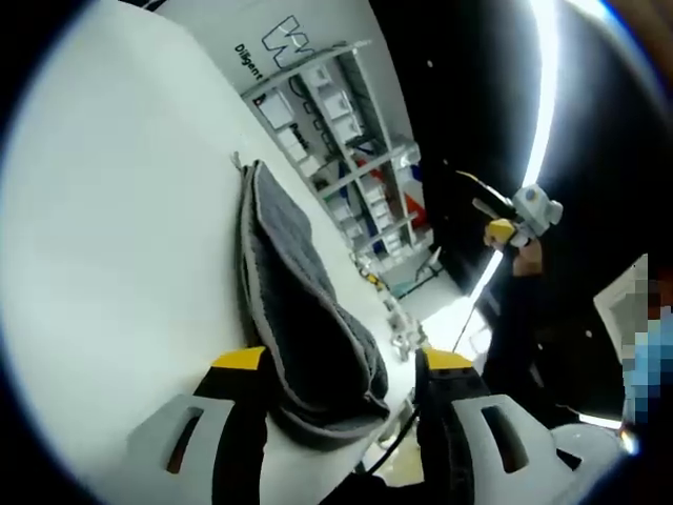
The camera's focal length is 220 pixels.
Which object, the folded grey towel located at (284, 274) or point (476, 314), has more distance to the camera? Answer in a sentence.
Of the folded grey towel located at (284, 274) and point (476, 314), the more distant from the viewpoint is point (476, 314).

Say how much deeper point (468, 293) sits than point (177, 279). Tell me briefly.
Relative to point (177, 279), point (468, 293) is further back by 504.4 cm.

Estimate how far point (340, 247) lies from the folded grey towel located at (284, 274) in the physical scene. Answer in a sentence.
Point (340, 247) lies at a distance from the folded grey towel located at (284, 274) of about 90.2 cm.

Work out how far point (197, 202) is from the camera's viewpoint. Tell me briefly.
The camera is separated from point (197, 202) by 16.5 cm.

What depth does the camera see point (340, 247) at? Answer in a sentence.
Judging by eye, point (340, 247) is 107.6 cm from the camera.

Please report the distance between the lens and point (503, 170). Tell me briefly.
The picture puts point (503, 170) at a depth of 212.9 cm.

